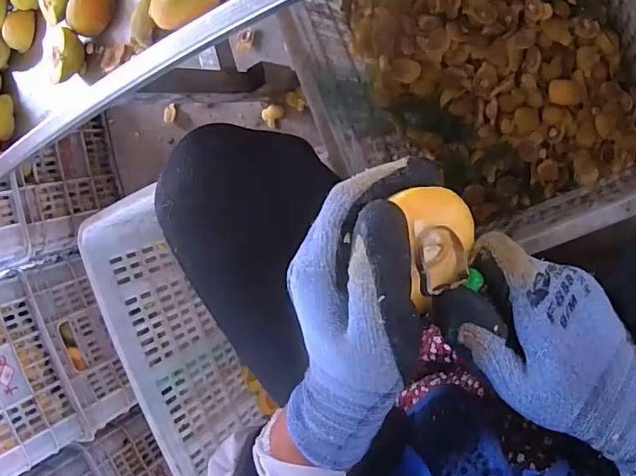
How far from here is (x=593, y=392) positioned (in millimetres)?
222

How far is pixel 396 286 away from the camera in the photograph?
8.75 inches

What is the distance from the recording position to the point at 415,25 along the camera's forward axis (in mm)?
622

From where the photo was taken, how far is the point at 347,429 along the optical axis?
26.4cm

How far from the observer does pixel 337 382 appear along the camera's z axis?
252 mm

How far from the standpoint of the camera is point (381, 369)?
0.23 m

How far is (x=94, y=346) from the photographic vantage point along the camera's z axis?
97.3 centimetres

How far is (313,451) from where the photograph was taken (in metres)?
0.27
